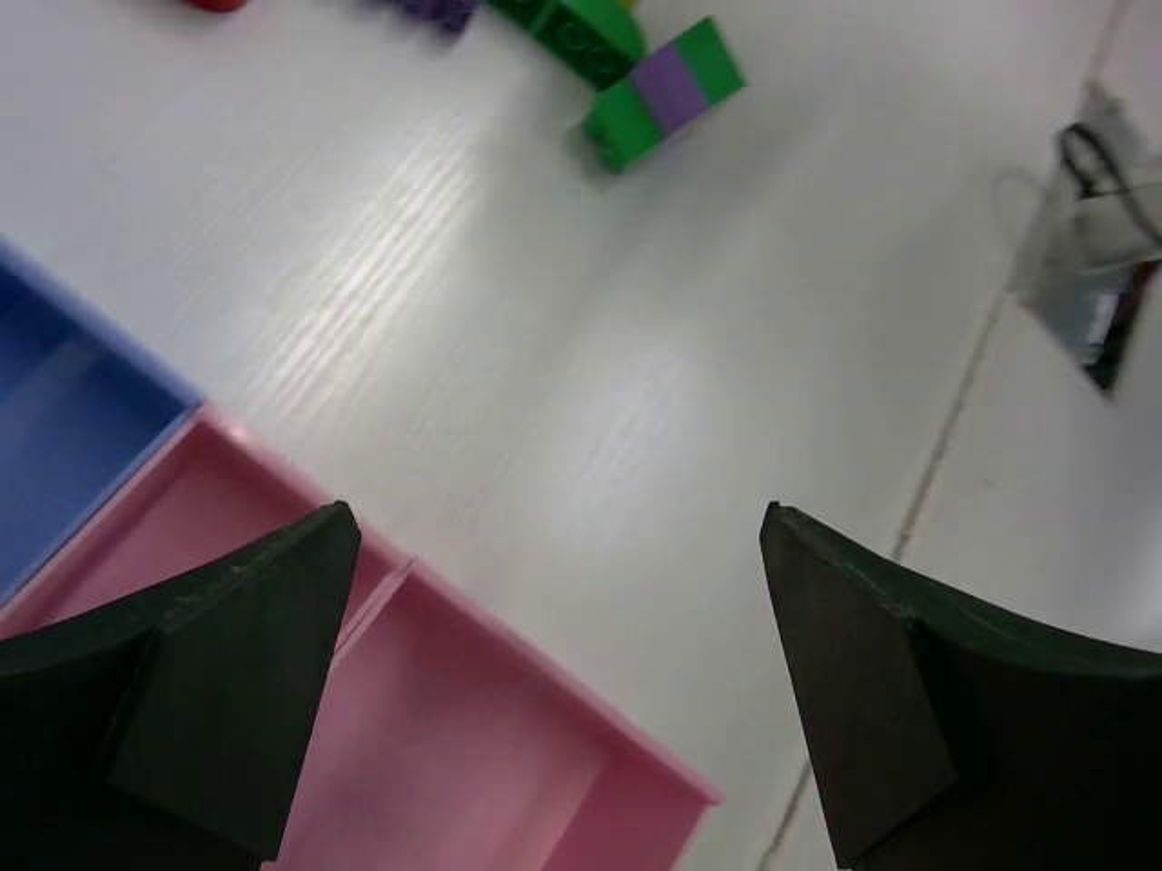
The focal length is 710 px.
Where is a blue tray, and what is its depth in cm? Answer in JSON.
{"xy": [91, 403], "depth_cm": 24.2}
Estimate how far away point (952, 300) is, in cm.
44.3
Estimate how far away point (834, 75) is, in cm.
41.0
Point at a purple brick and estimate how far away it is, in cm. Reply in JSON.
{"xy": [663, 80], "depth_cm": 29.9}
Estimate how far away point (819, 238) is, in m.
0.397
